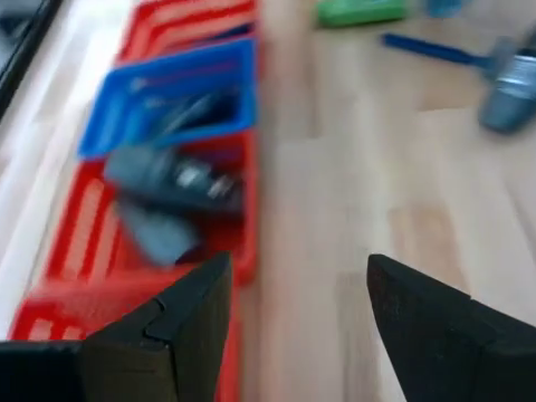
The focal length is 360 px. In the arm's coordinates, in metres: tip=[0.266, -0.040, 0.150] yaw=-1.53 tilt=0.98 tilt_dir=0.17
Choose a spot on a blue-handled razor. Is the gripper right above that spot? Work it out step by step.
Blue-handled razor: pixel (432, 49)
Where the gripper would land: (329, 368)
Offset right in the picture ≈ 0.127 m
Offset up in the picture ≈ 0.272 m
Picture right, in the arm's axes = (cos(yaw), sin(yaw)) = (cos(-1.53), sin(-1.53)) = (0.041, -0.999)
Picture up, in the arm's axes = (-sin(yaw), cos(yaw)) = (0.999, 0.041)
Move = offset right · picture right + offset up · picture up = 0.127 · (0.041, -0.999) + 0.272 · (0.999, 0.041) = (0.277, -0.116) m
New position = tip + move = (0.266, -0.040) + (0.277, -0.116) = (0.543, -0.156) m
Distance to move = √(0.277² + (-0.116)²) = 0.300 m
Lined up (within 0.02 m)? 0.300 ≥ 0.02, so no
